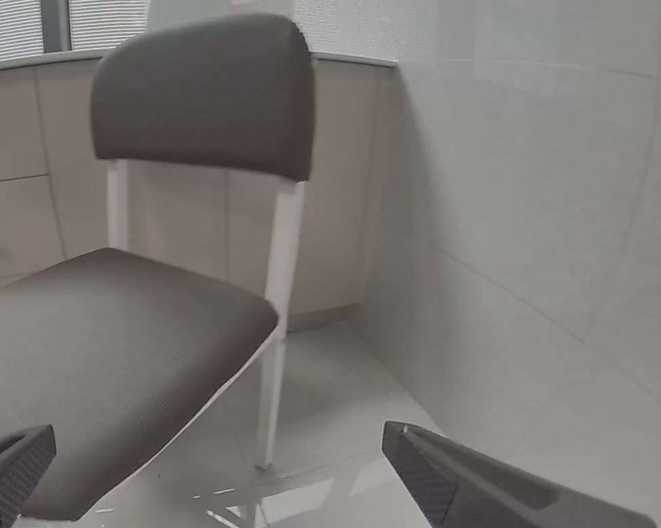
Prompt: Measure how far point x=426, y=450 and point x=18, y=197 are from each other. (in centimeters) Tell me briefly.
Response: I get 78.2 centimeters.

Prompt: Report the depth value at point x=142, y=146. (in centimeters) Tell me briefly.
Response: Approximately 44.7 centimeters.

Prompt: distance between point x=34, y=196 and point x=89, y=462? (in centimeters) Tell me briefly.
Response: roughly 60.4 centimeters

Prompt: Checking: how far is point x=34, y=196 from my camera right now? (in centimeters) Tell me briefly.
Response: Depth: 52.0 centimeters.

Prompt: Tell me the distance from the camera to point x=282, y=277. (in centimeters) Tell me briefly.
Response: The depth is 46.0 centimeters.

Prompt: how much behind point x=89, y=462 is point x=18, y=197
(in centimeters) Tell me briefly.
Response: It's 30.9 centimeters deeper.

